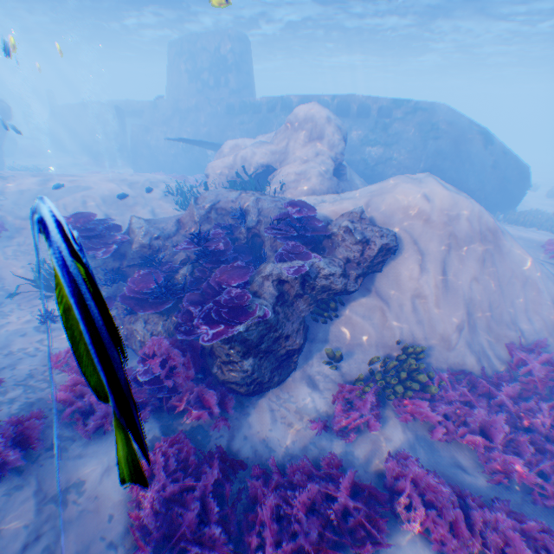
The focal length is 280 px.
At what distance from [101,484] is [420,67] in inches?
2336

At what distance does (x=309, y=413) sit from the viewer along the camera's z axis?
20.2ft

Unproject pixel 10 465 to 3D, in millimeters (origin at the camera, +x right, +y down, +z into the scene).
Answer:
(-3793, 2683, 3947)

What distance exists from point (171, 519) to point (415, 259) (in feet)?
23.9

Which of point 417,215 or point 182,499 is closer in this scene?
point 182,499

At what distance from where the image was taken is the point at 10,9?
25.8 metres

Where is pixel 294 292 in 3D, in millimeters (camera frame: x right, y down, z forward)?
(417, 356, 6508)

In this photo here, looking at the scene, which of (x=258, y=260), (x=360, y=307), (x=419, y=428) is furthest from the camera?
(x=258, y=260)

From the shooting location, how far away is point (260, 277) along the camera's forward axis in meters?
6.38

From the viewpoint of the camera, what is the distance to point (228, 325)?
17.9 ft

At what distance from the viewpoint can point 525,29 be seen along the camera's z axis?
2409 centimetres

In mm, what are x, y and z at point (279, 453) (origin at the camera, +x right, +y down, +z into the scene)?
(42, 3388, 5328)

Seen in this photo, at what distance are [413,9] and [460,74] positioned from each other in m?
39.0

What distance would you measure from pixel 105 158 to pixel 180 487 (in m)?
34.2

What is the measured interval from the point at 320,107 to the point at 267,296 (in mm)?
10921

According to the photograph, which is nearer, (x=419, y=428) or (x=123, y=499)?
(x=123, y=499)

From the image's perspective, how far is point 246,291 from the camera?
6.01 metres

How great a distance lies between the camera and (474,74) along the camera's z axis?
156 ft

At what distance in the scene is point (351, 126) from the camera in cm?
1766

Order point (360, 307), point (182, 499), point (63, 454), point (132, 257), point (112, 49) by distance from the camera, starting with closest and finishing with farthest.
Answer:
point (182, 499) → point (63, 454) → point (360, 307) → point (132, 257) → point (112, 49)

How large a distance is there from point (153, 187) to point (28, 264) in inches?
257

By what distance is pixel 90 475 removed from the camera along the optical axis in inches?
171

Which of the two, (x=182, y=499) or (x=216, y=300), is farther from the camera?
(x=216, y=300)
